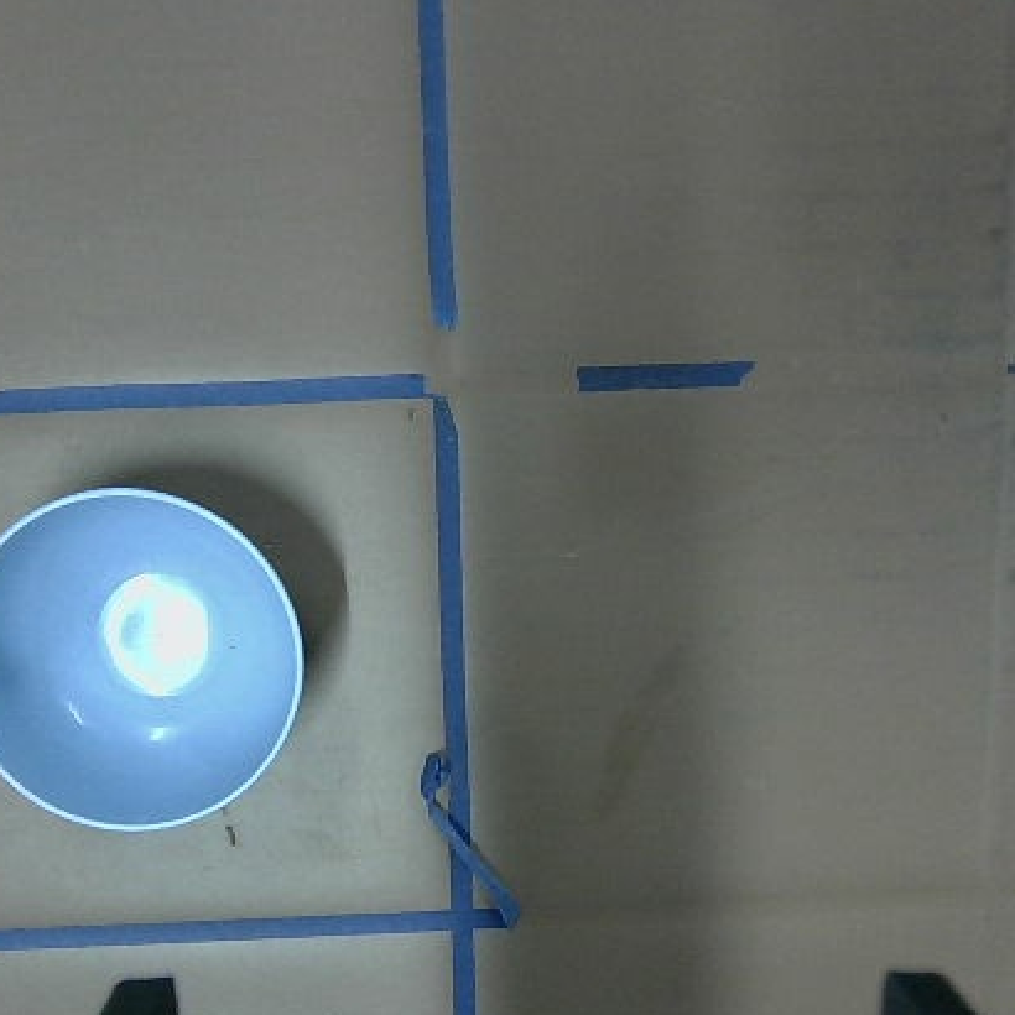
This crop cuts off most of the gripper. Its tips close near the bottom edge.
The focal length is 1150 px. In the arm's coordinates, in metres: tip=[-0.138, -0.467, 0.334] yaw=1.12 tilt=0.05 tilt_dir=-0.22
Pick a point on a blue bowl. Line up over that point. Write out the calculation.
Blue bowl: pixel (125, 659)
Going straight down, the gripper lands at: (467, 587)
Error right in the picture ≈ -0.149 m
Error up in the picture ≈ -0.030 m
Picture right, in the arm's axes = (cos(yaw), sin(yaw)) = (cos(1.12), sin(1.12)) = (0.436, 0.900)
Picture up, in the arm's axes = (-sin(yaw), cos(yaw)) = (-0.900, 0.436)
Move = error right × picture right + error up × picture up = -0.149 × (0.436, 0.900) + (-0.030) × (-0.900, 0.436) = (-0.038, -0.147) m
Goal = tip + move = (-0.138, -0.467) + (-0.038, -0.147) = (-0.176, -0.614) m
Distance to move = √((-0.038)² + (-0.147)²) = 0.152 m
Lined up to begin with (within 0.02 m)? 0.152 ≥ 0.02, so no
